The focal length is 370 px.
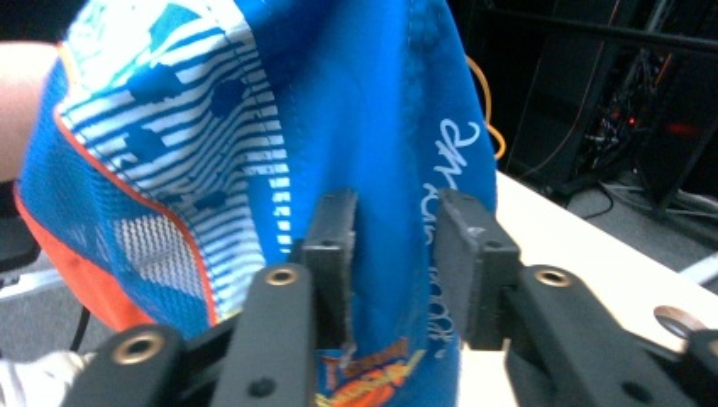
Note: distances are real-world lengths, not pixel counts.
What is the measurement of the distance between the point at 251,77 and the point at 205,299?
82 millimetres

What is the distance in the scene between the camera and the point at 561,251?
48.6cm

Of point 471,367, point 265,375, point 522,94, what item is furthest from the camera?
point 522,94

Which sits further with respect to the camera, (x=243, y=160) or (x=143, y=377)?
(x=243, y=160)

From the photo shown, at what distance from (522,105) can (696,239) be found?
0.906 metres

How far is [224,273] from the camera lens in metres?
0.128

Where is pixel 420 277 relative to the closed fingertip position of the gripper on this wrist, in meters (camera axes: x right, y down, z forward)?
(0.010, 0.014, 0.000)

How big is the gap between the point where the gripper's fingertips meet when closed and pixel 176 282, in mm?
77

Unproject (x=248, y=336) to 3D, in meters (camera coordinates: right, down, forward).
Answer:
(-0.017, 0.021, 0.057)

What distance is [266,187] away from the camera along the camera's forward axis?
11.8 centimetres

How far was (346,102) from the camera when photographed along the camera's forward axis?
3.88 inches

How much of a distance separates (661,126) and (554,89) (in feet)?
2.068

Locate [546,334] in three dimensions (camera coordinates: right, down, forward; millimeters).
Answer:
(31, 21, 60)

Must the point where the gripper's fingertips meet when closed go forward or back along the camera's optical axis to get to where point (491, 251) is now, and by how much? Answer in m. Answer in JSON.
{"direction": "back", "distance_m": 0.038}

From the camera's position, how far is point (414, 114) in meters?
0.095

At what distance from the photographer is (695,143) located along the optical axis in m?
1.316

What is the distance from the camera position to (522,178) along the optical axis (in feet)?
5.827

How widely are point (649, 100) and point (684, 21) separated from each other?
0.329 m

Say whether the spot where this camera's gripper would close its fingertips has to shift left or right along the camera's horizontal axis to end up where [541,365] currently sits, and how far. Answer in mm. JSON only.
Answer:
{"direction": "right", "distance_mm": 24}

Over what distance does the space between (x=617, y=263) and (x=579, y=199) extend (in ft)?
4.927

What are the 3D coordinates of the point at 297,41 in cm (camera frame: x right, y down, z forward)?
(-1.6, -4.2, 9.5)

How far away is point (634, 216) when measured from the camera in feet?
5.420

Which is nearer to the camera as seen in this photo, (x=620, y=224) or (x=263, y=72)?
(x=263, y=72)

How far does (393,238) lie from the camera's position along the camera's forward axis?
104 millimetres

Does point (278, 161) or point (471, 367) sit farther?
point (471, 367)

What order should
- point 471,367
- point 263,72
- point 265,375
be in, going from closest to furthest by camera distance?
point 265,375 < point 263,72 < point 471,367

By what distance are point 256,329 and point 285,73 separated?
69mm
